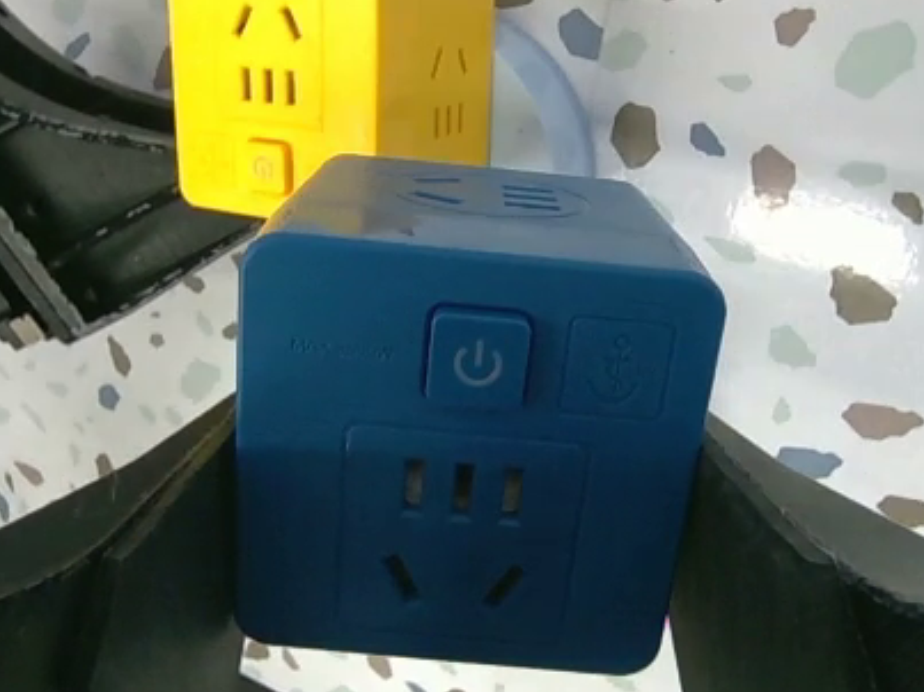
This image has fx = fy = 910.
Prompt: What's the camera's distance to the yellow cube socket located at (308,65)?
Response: 19.7 cm

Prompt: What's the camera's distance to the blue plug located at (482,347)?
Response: 10.7 cm

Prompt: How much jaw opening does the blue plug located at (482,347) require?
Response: 5.7 cm

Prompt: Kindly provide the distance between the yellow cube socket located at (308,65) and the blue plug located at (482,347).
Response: 11.3 cm

